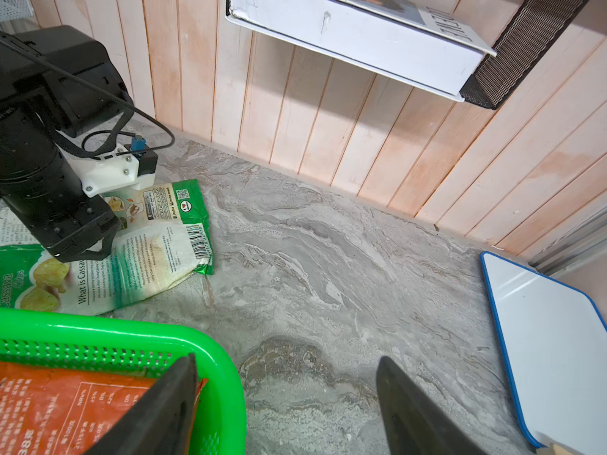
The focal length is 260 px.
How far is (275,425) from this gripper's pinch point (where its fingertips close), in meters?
0.236

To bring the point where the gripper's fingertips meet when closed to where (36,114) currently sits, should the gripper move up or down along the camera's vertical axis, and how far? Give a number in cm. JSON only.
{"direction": "up", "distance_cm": 13.0}

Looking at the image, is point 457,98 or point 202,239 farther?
point 202,239

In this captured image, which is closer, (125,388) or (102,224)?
(125,388)

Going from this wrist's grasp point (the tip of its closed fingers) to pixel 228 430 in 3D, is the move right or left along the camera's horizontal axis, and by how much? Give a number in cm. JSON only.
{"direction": "left", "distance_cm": 4.9}

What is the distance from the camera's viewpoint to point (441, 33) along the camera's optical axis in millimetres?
257

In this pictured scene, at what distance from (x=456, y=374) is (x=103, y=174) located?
1.641 ft

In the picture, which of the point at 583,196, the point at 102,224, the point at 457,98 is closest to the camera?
the point at 102,224

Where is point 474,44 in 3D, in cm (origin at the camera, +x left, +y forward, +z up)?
(-16.6, 25.8, 16.6)

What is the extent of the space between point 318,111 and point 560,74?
1.198 feet

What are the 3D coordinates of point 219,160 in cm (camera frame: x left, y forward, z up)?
(17.4, 50.8, 12.9)

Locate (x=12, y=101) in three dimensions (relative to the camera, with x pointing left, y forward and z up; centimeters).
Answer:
(19.4, 15.5, 7.9)

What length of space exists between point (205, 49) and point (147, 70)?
143mm

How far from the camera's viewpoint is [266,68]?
454 millimetres

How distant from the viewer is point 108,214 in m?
0.255

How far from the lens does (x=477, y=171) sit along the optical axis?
1.693 feet

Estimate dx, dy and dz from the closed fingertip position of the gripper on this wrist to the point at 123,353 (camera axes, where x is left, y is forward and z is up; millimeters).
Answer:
(148, 113, -51)

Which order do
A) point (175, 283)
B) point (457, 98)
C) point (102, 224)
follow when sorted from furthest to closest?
point (175, 283), point (457, 98), point (102, 224)

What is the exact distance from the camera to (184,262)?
355 millimetres

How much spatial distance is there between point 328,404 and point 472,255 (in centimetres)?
41.8

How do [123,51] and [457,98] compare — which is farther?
[123,51]

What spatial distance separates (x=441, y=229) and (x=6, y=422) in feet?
2.261

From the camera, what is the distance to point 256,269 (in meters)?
0.383

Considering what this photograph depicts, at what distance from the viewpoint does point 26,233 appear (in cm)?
32.3

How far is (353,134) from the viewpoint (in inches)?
19.90

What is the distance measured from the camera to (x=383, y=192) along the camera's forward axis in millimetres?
575

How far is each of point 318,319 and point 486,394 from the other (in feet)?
0.807
